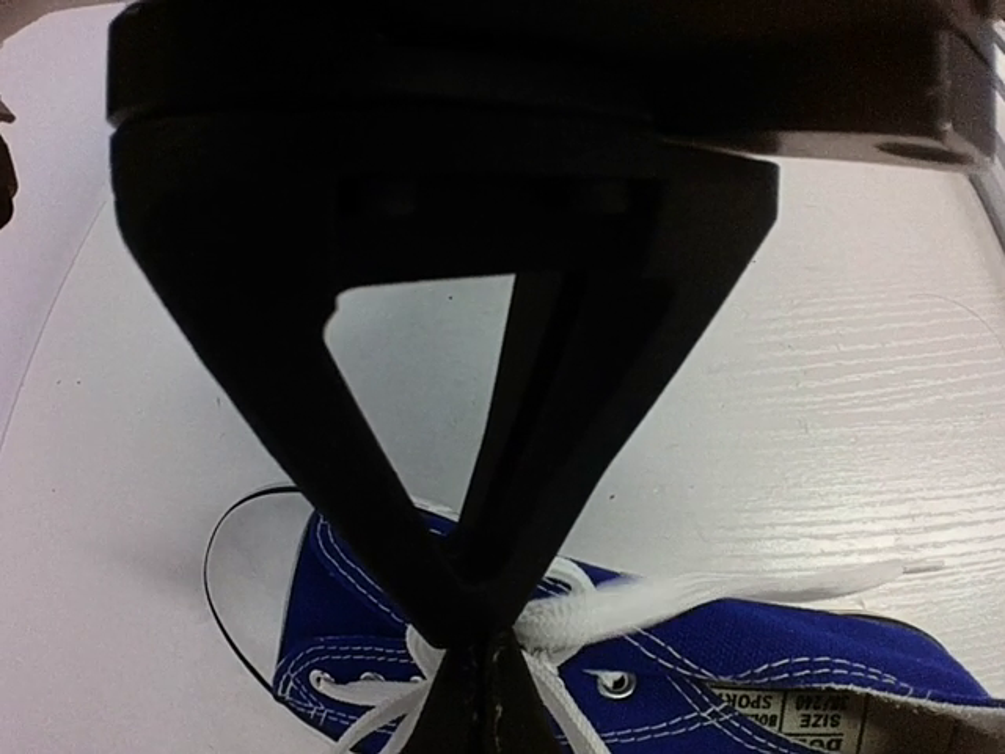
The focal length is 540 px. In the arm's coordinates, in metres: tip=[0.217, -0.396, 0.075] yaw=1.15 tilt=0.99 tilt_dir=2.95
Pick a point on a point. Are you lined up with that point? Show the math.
Point: pixel (478, 636)
Where the gripper would land if lowered straight down: (490, 637)
Error right in the picture ≈ 0.002 m
Error up in the picture ≈ 0.000 m
Picture right, in the arm's axes = (cos(yaw), sin(yaw)) = (cos(1.15), sin(1.15)) = (0.408, 0.913)
Picture up, in the arm's axes = (-sin(yaw), cos(yaw)) = (-0.913, 0.408)
Move = error right · picture right + error up · picture up = 0.002 · (0.408, 0.913) + 0.000 · (-0.913, 0.408) = (0.001, 0.002) m
Target = tip + move = (0.217, -0.396) + (0.001, 0.002) = (0.218, -0.394) m
Distance to move = √(0.001² + 0.002²) = 0.002 m
Lined up (within 0.02 m)? 0.002 < 0.02, so yes
